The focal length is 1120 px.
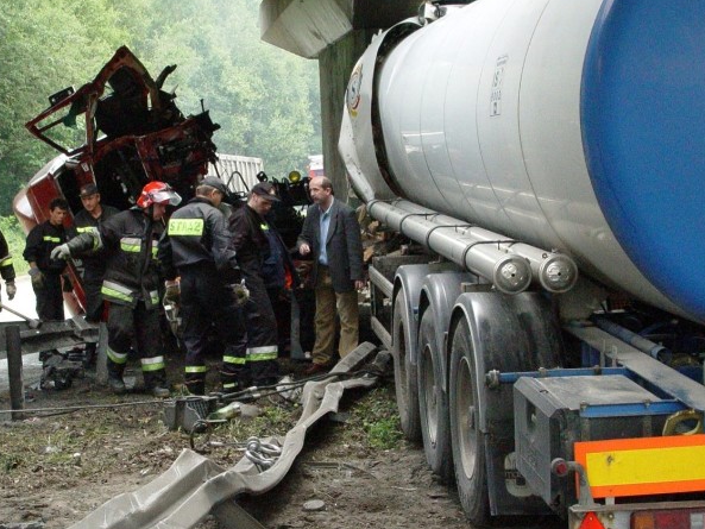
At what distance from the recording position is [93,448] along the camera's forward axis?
762cm

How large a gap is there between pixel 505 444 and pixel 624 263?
3.64ft

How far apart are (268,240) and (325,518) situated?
435cm

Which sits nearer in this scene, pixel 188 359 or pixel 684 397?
pixel 684 397

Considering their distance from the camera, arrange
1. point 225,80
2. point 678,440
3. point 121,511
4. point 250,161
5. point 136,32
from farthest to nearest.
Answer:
point 225,80 → point 136,32 → point 250,161 → point 121,511 → point 678,440

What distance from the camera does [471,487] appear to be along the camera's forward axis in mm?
5550

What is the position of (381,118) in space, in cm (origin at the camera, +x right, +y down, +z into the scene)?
(24, -123, 941)

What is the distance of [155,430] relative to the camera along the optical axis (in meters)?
8.20

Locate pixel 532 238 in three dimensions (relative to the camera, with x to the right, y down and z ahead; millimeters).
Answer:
(875, -128, 5504)

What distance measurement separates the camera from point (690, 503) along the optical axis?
153 inches

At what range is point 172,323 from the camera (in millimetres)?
10227

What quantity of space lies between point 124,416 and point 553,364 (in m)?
4.70

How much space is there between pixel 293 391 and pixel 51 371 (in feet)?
8.57

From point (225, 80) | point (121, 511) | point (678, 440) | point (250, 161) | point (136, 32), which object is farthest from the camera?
point (225, 80)

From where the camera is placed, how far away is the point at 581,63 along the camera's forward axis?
417cm

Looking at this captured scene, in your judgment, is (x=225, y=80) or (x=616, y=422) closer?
(x=616, y=422)

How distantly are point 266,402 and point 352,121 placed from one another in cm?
306

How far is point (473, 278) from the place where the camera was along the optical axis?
6390 mm

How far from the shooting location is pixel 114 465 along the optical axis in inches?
278

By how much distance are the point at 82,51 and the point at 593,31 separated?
34254 mm

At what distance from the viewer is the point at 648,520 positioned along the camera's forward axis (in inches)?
153

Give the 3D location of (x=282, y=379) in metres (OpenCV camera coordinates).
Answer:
(-0.60, 0.99, 9.59)

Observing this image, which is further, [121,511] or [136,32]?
[136,32]
